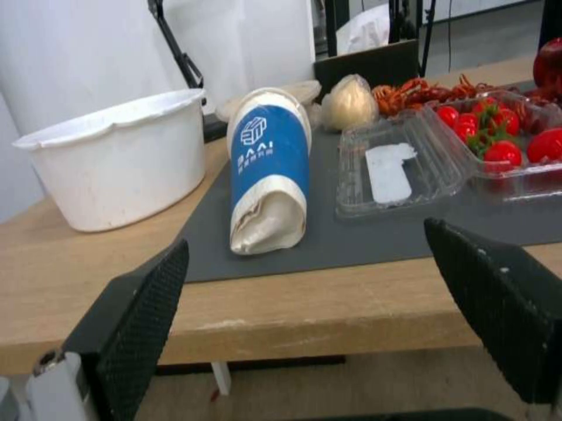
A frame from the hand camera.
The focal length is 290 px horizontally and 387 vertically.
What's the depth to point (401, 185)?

27.2 cm

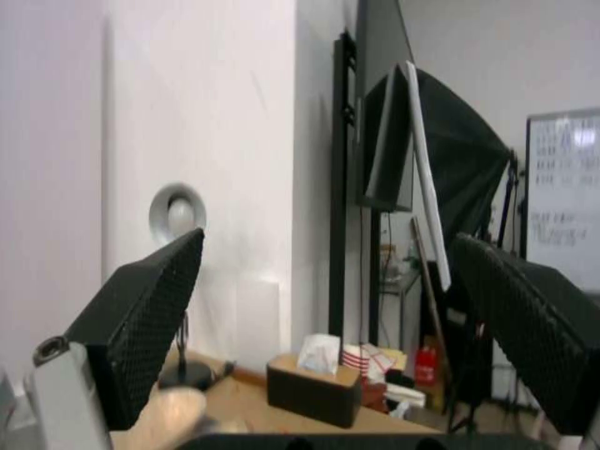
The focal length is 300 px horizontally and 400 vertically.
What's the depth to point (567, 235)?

188.4 cm

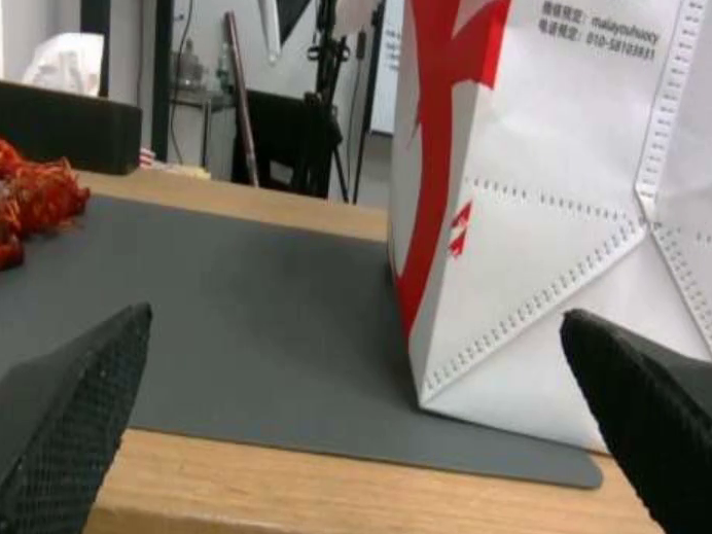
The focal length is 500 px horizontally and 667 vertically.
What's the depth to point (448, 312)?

25.1 cm

